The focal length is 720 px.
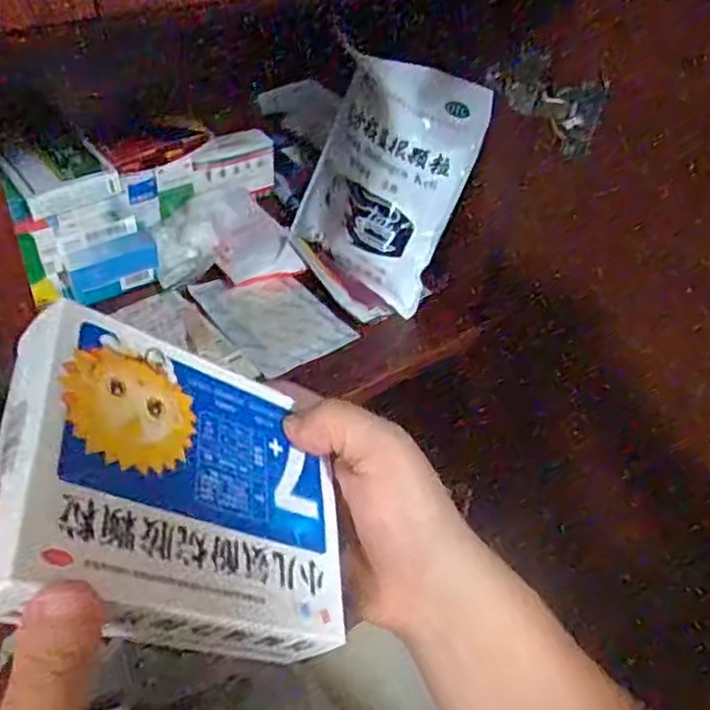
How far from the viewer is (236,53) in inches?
27.58

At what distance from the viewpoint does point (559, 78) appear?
1.730 ft

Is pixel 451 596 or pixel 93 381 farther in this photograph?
pixel 451 596

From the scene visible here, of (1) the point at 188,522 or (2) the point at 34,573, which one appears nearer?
(2) the point at 34,573

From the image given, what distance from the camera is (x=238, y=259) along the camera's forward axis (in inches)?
27.04

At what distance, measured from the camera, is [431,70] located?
2.024 ft

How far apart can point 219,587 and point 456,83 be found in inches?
19.64

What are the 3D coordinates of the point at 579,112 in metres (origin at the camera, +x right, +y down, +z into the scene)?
(0.163, -0.176, 0.521)

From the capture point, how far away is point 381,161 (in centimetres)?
65.0

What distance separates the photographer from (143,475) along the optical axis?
0.768 feet

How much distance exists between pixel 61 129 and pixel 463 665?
1.775 ft

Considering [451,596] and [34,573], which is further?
[451,596]

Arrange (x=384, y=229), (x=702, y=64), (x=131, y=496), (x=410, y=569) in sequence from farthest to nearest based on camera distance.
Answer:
(x=384, y=229) → (x=702, y=64) → (x=410, y=569) → (x=131, y=496)

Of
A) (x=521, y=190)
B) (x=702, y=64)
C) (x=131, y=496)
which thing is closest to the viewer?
(x=131, y=496)

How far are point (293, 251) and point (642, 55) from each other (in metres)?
0.351

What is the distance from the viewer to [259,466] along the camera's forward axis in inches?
10.84

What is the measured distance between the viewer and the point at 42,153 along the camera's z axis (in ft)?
1.980

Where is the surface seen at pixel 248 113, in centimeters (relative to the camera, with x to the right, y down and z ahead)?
(-11.0, -24.9, 74.0)

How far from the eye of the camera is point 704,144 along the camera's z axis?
1.439 ft

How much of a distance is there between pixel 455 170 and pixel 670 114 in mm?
206

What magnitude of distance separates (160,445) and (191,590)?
50mm

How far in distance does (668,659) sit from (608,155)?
19.05 inches

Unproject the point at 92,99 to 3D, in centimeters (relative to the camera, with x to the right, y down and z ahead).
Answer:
(-23.1, -22.6, 63.3)
